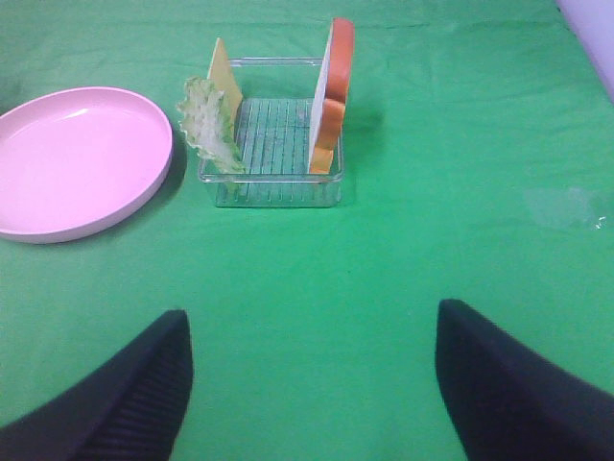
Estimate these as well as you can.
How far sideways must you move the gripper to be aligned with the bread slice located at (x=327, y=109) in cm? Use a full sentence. With respect to the gripper tips, the lateral displacement of the bread slice located at (x=327, y=109) is 2.5 cm to the right.
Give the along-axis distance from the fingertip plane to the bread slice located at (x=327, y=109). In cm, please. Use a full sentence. The forward distance from the fingertips along the approach axis to the bread slice located at (x=327, y=109) is 31.8 cm.
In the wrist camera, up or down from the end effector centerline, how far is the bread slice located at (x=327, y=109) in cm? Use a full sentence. In the eye-in-hand camera, the up/down gap between the gripper's aim and the bread slice located at (x=327, y=109) is 0.7 cm up.
